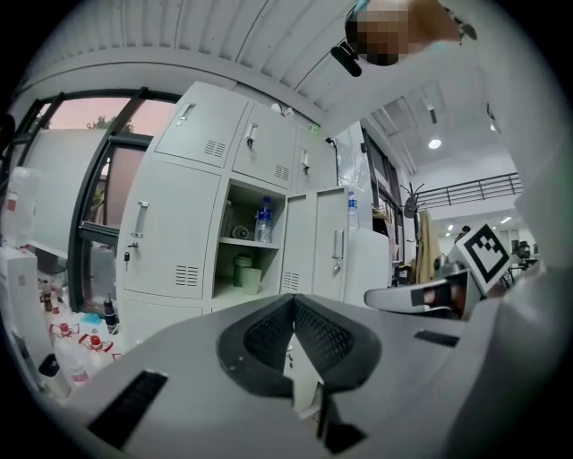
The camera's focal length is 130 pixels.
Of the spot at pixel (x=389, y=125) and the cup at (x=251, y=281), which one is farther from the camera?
spot at pixel (x=389, y=125)
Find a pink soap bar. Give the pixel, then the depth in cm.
Not visible
